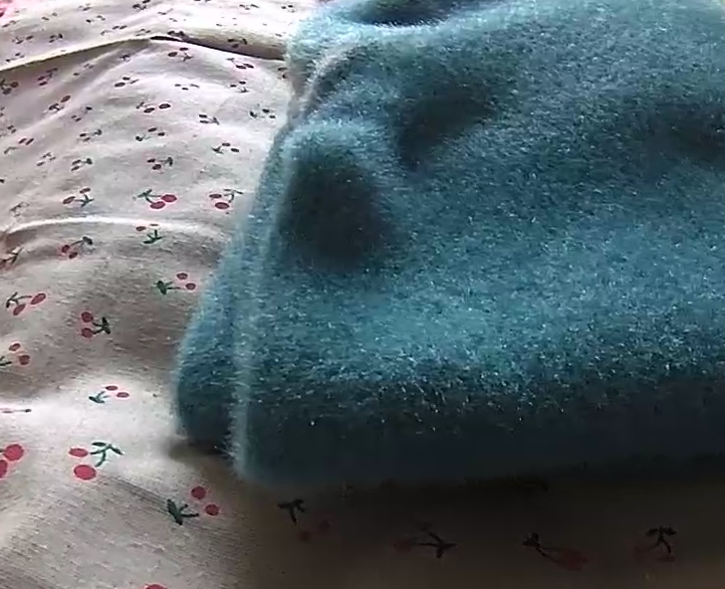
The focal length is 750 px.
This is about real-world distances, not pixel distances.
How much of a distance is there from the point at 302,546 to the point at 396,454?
0.153ft

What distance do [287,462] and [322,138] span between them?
8.8 cm

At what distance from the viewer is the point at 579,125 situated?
21.9 centimetres

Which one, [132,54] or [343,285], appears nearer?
[343,285]

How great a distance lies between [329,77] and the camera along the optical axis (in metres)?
0.23

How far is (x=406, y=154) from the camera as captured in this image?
0.21 m

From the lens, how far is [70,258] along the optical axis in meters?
0.26

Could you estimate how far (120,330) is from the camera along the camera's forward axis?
242mm

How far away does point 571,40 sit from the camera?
0.834 feet

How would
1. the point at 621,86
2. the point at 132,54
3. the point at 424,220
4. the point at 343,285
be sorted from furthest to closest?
1. the point at 132,54
2. the point at 621,86
3. the point at 424,220
4. the point at 343,285

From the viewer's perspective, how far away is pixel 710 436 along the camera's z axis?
6.03 inches

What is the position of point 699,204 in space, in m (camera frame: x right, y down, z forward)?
(0.094, -0.029, 0.195)

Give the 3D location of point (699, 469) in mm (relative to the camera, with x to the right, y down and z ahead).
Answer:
(90, 44, 181)

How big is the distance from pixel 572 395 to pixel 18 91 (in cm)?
39.9

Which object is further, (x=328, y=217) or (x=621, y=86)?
(x=621, y=86)

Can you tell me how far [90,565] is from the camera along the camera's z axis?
15.5 centimetres

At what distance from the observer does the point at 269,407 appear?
0.15 m

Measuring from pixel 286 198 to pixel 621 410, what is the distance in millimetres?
94

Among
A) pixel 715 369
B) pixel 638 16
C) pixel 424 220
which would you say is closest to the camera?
pixel 715 369

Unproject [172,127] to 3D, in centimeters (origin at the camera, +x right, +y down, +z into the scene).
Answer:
(-8.9, -8.1, 34.0)

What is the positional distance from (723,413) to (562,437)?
1.52 inches

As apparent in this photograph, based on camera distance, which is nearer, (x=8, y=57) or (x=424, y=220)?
(x=424, y=220)

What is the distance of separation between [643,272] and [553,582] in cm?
7.9
